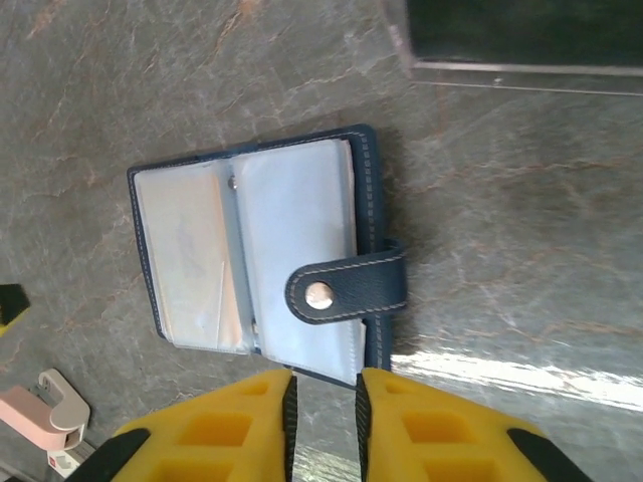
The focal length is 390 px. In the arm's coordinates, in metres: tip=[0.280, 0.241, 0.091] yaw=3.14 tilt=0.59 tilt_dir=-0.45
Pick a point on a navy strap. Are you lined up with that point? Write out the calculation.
Navy strap: pixel (367, 283)
Going straight down, the gripper lands at: (401, 314)
Offset right in the picture ≈ -0.010 m
Offset up in the picture ≈ 0.012 m
Picture right, in the arm's axes = (cos(yaw), sin(yaw)) = (cos(3.14), sin(3.14)) = (-1.000, 0.002)
Picture up, in the arm's axes = (-sin(yaw), cos(yaw)) = (-0.002, -1.000)
Move = offset right · picture right + offset up · picture up = -0.010 · (-1.000, 0.002) + 0.012 · (-0.002, -1.000) = (0.010, -0.012) m
Goal = tip + move = (0.280, 0.241) + (0.010, -0.012) = (0.290, 0.229) m
Distance to move = √(0.010² + (-0.012)²) = 0.016 m
Lined up (within 0.02 m)? 0.016 < 0.02, so yes
